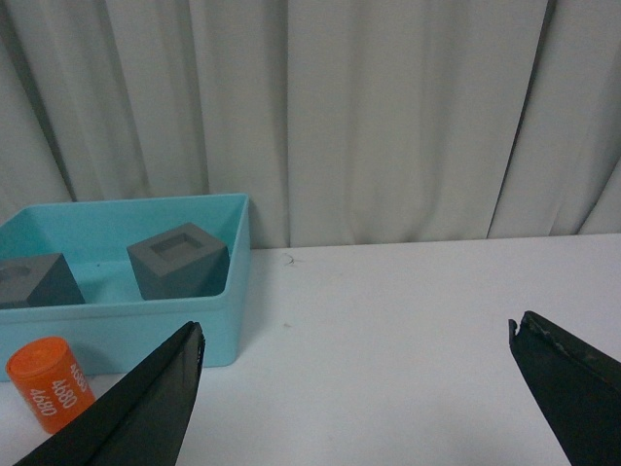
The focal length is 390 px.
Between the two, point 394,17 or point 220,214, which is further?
point 220,214

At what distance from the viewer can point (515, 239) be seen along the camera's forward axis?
2.065 ft

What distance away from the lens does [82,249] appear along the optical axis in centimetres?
58.6

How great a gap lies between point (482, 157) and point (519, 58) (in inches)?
5.07

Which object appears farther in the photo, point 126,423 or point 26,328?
point 26,328

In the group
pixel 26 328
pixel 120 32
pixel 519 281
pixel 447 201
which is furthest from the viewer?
pixel 447 201

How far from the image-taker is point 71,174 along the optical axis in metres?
0.556

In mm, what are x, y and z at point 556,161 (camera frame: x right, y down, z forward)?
(349, -101, 545)

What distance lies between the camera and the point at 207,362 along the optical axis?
412 millimetres

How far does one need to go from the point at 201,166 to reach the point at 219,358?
0.905ft

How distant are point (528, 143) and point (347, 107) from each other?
255 mm

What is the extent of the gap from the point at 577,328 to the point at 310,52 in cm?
45.8

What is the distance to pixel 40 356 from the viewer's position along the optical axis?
0.330 meters

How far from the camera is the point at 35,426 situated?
361mm

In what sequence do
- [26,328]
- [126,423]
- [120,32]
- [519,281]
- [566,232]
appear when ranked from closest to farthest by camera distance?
1. [126,423]
2. [26,328]
3. [120,32]
4. [519,281]
5. [566,232]

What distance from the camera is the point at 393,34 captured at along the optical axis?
461mm

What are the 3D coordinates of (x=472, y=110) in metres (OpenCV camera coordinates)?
(0.210, -0.159, 0.501)

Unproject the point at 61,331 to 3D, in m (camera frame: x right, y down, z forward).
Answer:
(-0.238, 0.094, 0.368)

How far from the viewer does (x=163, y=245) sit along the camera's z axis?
0.486 metres

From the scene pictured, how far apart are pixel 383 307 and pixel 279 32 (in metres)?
0.360

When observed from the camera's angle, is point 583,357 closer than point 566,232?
Yes

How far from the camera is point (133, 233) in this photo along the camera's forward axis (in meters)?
0.577

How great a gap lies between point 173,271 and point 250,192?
18.2 cm
